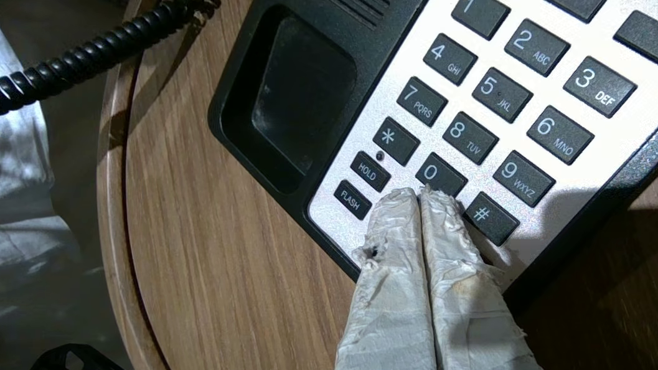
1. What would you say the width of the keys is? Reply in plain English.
Approximately 0.010 m.
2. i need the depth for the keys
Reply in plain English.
Approximately 0.126 m.
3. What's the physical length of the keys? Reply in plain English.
Around 0.016 m long.
